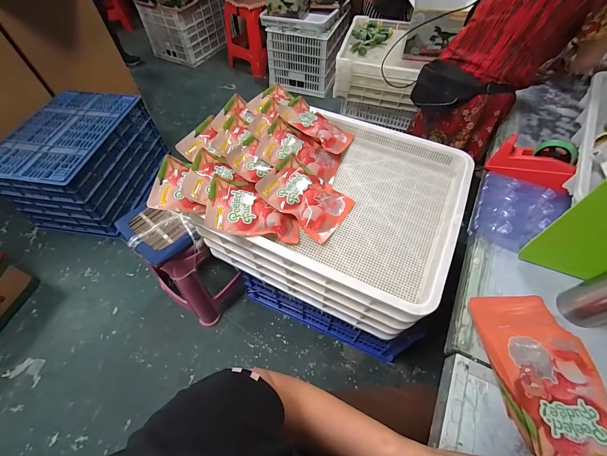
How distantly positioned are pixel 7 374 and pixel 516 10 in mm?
2121

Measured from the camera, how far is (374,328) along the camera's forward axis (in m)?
0.720

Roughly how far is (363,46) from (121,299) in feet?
5.485

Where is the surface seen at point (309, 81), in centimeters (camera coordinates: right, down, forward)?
(4.4, -112.4, 213.6)

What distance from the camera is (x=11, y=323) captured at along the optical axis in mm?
1199

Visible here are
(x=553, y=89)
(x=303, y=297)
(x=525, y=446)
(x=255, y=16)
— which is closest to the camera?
(x=525, y=446)

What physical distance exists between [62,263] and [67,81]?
1.007m

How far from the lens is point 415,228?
27.02 inches

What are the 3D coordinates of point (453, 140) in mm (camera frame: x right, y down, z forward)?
(542, -314, 1002)

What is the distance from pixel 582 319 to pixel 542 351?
0.134 m

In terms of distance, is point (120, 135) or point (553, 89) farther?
point (120, 135)

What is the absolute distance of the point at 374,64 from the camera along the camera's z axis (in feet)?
4.161

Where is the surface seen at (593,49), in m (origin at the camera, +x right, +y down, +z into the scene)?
(0.886, -0.546, 0.850)

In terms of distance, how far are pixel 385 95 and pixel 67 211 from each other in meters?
1.619

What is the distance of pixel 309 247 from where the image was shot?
2.134 ft

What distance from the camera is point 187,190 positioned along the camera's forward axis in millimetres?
636

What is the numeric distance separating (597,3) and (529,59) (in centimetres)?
16.8

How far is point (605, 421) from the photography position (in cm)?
46.1

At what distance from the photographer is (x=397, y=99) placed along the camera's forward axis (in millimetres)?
1358

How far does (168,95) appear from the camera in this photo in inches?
82.41

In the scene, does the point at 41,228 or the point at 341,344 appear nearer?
the point at 341,344

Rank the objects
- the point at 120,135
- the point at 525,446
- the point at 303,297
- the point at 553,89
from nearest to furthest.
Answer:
1. the point at 525,446
2. the point at 303,297
3. the point at 553,89
4. the point at 120,135
